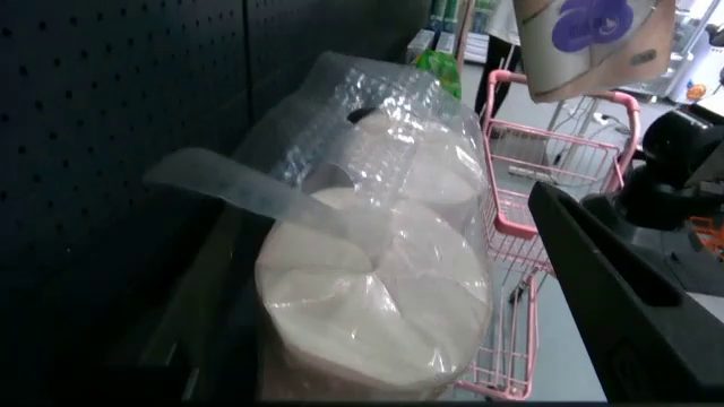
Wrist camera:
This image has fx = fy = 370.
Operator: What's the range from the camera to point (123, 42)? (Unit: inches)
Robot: The camera sees point (123, 42) at a depth of 12.4 in.
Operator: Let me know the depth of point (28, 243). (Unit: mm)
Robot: Relative to the camera, point (28, 243) sits at a depth of 277 mm.
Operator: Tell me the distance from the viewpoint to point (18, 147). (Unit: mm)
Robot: Point (18, 147) has a depth from the camera of 259 mm.
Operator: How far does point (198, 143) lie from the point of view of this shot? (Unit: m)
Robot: In this image, the depth of point (198, 143) is roughly 0.449 m.
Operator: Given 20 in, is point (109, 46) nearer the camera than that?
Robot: Yes.
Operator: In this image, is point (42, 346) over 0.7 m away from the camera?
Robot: No.
